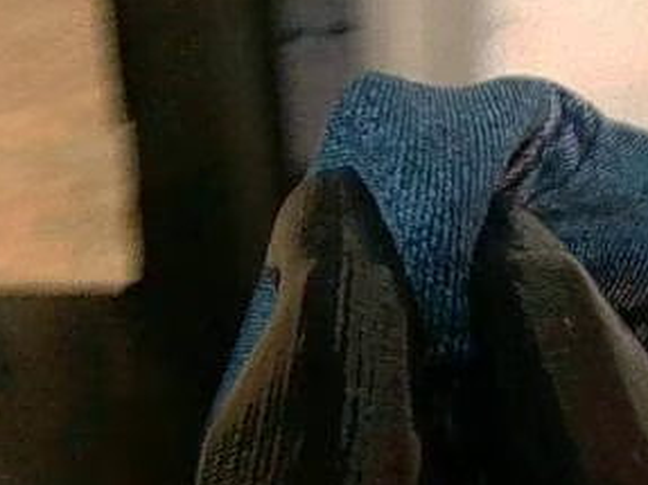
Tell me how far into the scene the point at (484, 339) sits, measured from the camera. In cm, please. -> 7.5 cm
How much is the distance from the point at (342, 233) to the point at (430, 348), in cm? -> 1.2 cm
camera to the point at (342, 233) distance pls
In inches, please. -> 3.1 in
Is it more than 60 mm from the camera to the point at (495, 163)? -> Yes
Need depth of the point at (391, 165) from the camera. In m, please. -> 0.094 m
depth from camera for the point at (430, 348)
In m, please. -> 0.076 m
